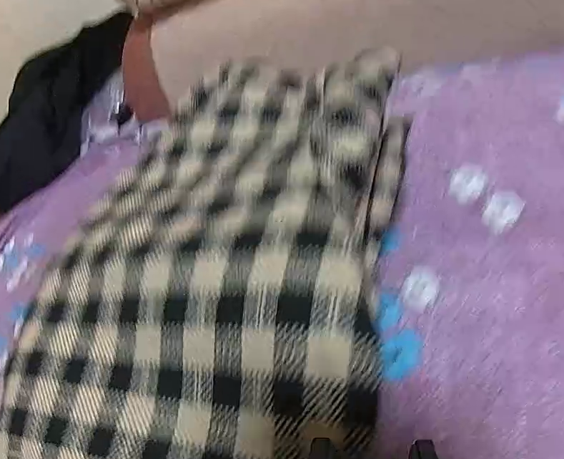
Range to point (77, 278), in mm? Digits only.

203

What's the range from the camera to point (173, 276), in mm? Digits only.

170

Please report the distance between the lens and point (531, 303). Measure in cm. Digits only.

16.2

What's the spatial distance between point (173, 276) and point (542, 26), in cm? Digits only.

47.6

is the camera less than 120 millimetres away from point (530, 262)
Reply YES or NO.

NO.

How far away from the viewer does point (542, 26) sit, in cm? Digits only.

40.3

